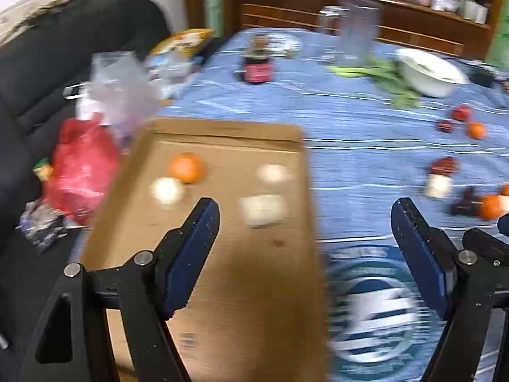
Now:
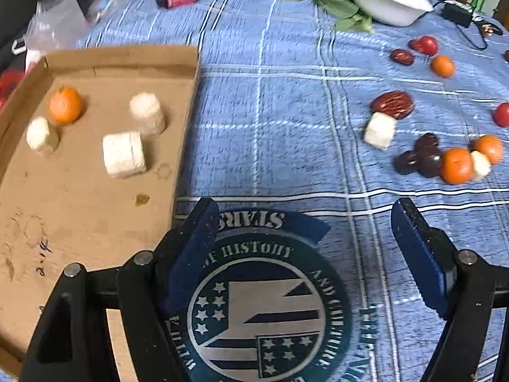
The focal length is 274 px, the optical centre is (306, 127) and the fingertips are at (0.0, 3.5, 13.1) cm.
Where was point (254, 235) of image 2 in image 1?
[365, 262]
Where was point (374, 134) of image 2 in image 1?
[434, 190]
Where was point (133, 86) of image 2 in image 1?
[245, 154]
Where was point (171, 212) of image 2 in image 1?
[309, 251]
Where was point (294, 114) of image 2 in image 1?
[376, 178]
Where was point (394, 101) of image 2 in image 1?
[445, 164]
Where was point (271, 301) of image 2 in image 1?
[380, 304]
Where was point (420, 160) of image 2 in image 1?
[467, 205]
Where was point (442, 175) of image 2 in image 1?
[483, 214]
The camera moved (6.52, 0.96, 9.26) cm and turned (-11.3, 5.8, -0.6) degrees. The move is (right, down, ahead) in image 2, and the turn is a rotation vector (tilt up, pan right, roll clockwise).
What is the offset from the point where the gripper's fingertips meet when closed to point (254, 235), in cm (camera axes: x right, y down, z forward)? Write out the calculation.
Same point in image 1: (365, 262)
Lens distortion: too large to triangulate
Depth by eye ≈ 17.1 cm
Right of the camera ≈ -3.4 cm
Down from the camera ≈ 7.2 cm
From the fingertips = (right, down, depth) − fingertips = (-3.4, 7.2, 17.1) − (0.0, 3.5, 13.1) = (-3.4, 3.7, 4.0) cm
Would the fingertips close on that exact spot? no
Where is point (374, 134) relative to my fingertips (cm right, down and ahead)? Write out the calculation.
Same point in image 1: (434, 190)
Lens distortion: too large to triangulate
Depth by eye ≈ 22.8 cm
Right of the camera = (x − centre x) × depth ÷ focal length = (374 − 306) × 22.8 ÷ 274 = 5.7 cm
Down from the camera = (y − centre y) × depth ÷ focal length = (134 − 127) × 22.8 ÷ 274 = 0.6 cm
From the fingertips = (right, down, depth) − fingertips = (5.7, 0.6, 22.8) − (0.0, 3.5, 13.1) = (5.7, -2.9, 9.7) cm
Would the fingertips close on that exact spot? no
